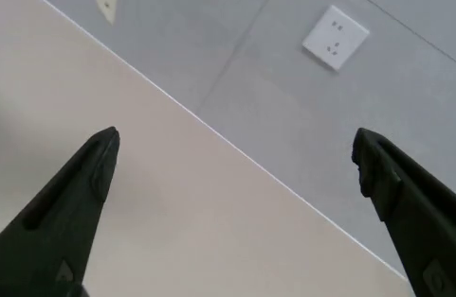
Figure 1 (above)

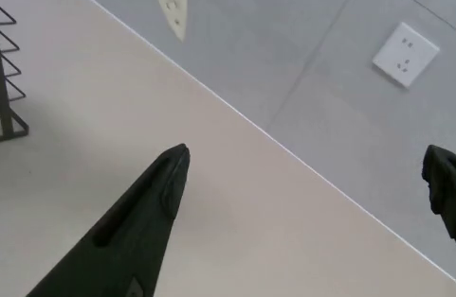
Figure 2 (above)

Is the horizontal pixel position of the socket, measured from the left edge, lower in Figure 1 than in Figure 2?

yes

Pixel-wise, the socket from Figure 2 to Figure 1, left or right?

left

